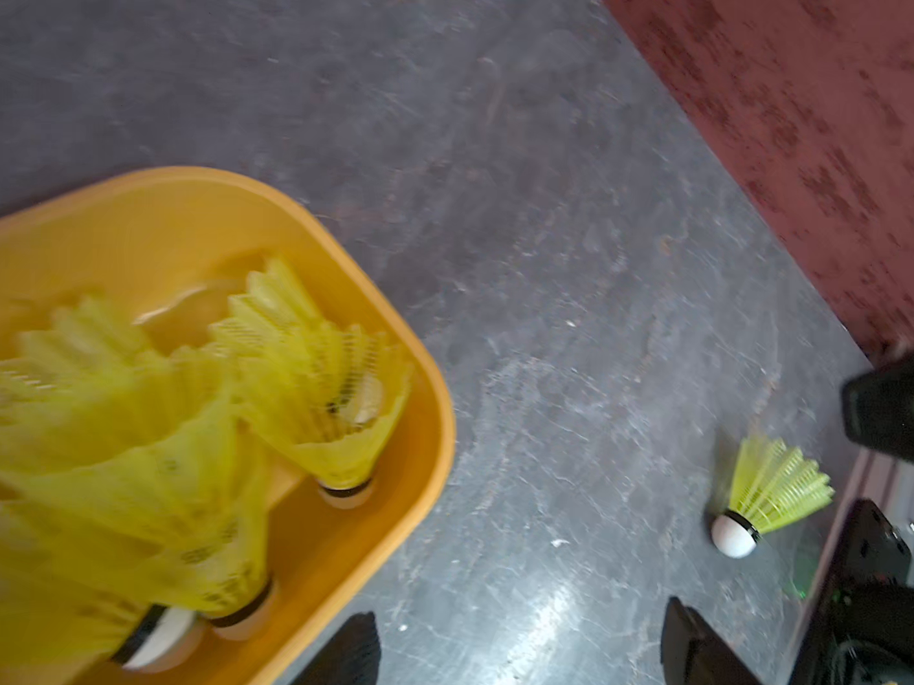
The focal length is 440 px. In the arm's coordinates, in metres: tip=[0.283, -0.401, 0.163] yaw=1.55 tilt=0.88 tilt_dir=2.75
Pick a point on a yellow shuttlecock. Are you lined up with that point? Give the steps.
Yellow shuttlecock: pixel (29, 626)
Where the gripper would land if lowered straight down: (402, 582)
Offset right in the picture ~ -0.127 m
Offset up in the picture ~ -0.007 m
Picture right, in the arm's axes = (cos(yaw), sin(yaw)) = (cos(1.55), sin(1.55)) = (0.021, 1.000)
Picture up, in the arm's axes = (-sin(yaw), cos(yaw)) = (-1.000, 0.021)
Move = offset right * picture right + offset up * picture up = -0.127 * (0.021, 1.000) + (-0.007) * (-1.000, 0.021) = (0.004, -0.127) m
New position = tip + move = (0.283, -0.401) + (0.004, -0.127) = (0.287, -0.528) m
Length of the move = sqrt(0.004**2 + (-0.127)**2) = 0.127 m
Lined up (within 0.02 m)? 0.127 >= 0.02, so no
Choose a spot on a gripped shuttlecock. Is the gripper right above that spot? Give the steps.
Gripped shuttlecock: pixel (780, 486)
Where the gripper would land if lowered straight down: (402, 582)
Offset right in the picture ~ 0.239 m
Offset up in the picture ~ 0.052 m
Picture right, in the arm's axes = (cos(yaw), sin(yaw)) = (cos(1.55), sin(1.55)) = (0.021, 1.000)
Picture up, in the arm's axes = (-sin(yaw), cos(yaw)) = (-1.000, 0.021)
Move = offset right * picture right + offset up * picture up = 0.239 * (0.021, 1.000) + 0.052 * (-1.000, 0.021) = (-0.047, 0.240) m
New position = tip + move = (0.283, -0.401) + (-0.047, 0.240) = (0.236, -0.161) m
Length of the move = sqrt((-0.047)**2 + 0.240**2) = 0.245 m
Lined up (within 0.02 m)? 0.245 >= 0.02, so no
